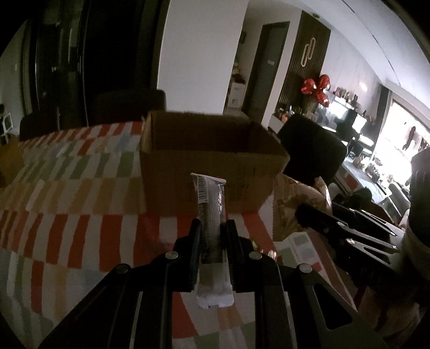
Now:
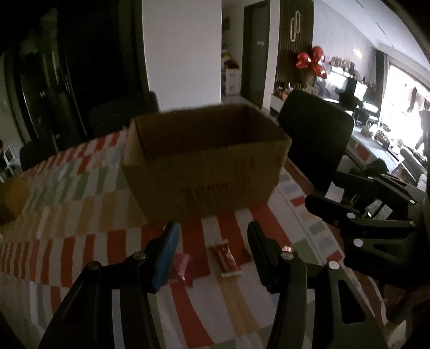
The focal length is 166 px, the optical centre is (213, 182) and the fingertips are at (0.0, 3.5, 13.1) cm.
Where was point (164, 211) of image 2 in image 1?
[166, 203]
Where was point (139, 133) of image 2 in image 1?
[153, 126]
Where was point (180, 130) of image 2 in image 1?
[190, 131]
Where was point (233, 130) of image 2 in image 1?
[237, 140]
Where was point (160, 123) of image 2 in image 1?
[173, 121]
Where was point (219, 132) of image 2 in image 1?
[224, 140]
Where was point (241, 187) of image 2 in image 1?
[239, 192]
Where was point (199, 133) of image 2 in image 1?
[207, 137]
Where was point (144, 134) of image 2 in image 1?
[156, 128]
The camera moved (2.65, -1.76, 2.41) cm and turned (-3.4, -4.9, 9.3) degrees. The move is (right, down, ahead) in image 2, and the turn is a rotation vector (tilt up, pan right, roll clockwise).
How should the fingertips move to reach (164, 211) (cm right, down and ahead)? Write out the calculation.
In image 1: (166, 203)
Lens distortion: small
Without the rotation = (166, 203) rotated by (3.4, 4.9, -9.3) degrees = (184, 199)
Shift in x = 184 - 164 = 20 px
Pixels from centre = 184 - 213 = -29 px
Depth = (focal length * move right - pixels from centre * move ahead) / shift = (166 * 2.65 - (-29) * 2.41) / 20 = (439.9 - (-69.89)) / 20 = 509.79 / 20 = 25.5 cm
Right of the camera ~ -7.7 cm
Down from the camera ~ 4.7 cm
From the fingertips = (right, down, depth) - fingertips = (-7.7, 4.7, 25.5) - (0.0, 3.5, 13.1) = (-7.7, 1.2, 12.4) cm
Would the fingertips close on that exact spot? no
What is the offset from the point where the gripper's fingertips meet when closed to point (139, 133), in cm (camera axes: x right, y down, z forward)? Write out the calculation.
In image 1: (153, 126)
Lens distortion: large, but it has little effect on this depth
Without the rotation = (153, 126) rotated by (3.4, 4.9, -9.3) degrees = (159, 126)
Shift in x = 159 - 139 = 20 px
Pixels from centre = 159 - 213 = -54 px
Depth = (focal length * move right - pixels from centre * move ahead) / shift = (166 * 2.65 - (-54) * 2.41) / 20 = (439.9 - (-130.14)) / 20 = 570.04 / 20 = 28.5 cm
Right of the camera ~ -14.0 cm
Down from the camera ~ -9.5 cm
From the fingertips = (right, down, depth) - fingertips = (-14.0, -9.5, 28.5) - (0.0, 3.5, 13.1) = (-14.0, -13.0, 15.4) cm
Would the fingertips close on that exact spot? no
